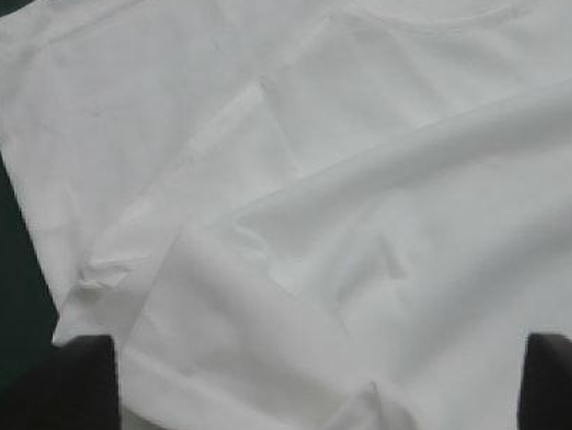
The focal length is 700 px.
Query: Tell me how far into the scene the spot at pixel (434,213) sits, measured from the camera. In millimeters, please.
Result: 324
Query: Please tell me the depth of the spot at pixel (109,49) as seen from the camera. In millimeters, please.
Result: 348
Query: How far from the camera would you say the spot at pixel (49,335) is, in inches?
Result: 12.3
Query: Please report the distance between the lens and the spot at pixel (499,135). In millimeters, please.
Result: 334
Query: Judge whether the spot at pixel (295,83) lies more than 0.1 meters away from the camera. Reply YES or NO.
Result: YES
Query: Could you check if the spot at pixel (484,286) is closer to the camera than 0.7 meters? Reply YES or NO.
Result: YES
